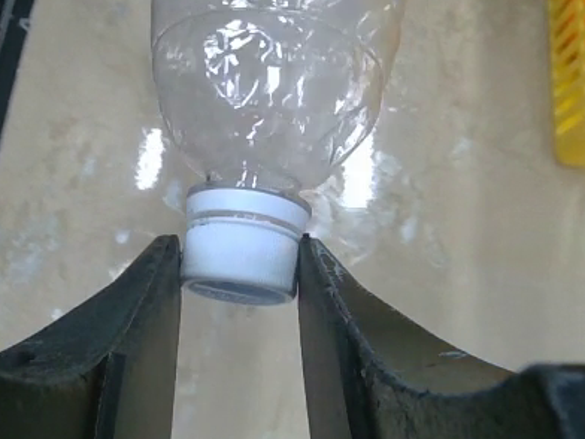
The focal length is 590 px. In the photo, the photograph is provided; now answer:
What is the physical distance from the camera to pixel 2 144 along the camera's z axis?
1.408ft

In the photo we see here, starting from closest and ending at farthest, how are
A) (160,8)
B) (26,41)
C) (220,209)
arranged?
(220,209) < (160,8) < (26,41)

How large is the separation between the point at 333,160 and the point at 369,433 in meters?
0.101

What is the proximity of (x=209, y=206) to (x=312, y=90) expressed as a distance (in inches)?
1.60

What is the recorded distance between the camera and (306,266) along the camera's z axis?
4.97 inches

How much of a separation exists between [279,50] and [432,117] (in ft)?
1.029

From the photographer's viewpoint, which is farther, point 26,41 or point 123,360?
point 26,41

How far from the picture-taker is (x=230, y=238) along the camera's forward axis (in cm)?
13.6

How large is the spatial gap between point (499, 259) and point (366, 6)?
300 millimetres

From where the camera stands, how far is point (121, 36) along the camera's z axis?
0.449 meters

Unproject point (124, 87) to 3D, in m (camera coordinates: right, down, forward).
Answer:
(-0.130, -0.102, 0.441)

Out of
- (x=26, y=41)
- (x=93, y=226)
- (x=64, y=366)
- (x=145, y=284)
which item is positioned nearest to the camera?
(x=64, y=366)

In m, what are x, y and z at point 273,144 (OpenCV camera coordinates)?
(-0.005, -0.019, 0.146)

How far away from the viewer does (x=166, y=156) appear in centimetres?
43.1

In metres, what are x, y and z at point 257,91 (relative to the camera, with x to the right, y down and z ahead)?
(-0.009, -0.032, 0.147)

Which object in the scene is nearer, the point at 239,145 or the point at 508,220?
the point at 239,145

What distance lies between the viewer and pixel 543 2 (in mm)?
464

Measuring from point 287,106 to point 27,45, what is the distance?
38.2 cm

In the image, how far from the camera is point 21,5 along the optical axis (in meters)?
0.452

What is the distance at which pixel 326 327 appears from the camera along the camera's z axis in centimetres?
9.6

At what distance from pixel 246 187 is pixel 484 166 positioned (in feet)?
1.089

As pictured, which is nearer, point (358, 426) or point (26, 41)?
point (358, 426)

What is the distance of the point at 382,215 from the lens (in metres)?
0.427
